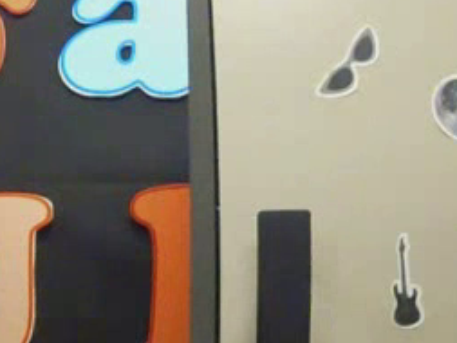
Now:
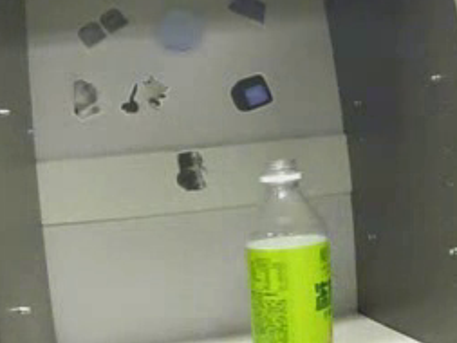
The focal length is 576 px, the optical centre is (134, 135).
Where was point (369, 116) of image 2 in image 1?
out of view
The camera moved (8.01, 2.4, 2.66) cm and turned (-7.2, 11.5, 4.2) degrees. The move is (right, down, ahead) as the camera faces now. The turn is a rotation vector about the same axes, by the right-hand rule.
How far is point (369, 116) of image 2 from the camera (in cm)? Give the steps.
Match in image 1: out of view, so can't triangulate
Depth ≈ 57.1 cm
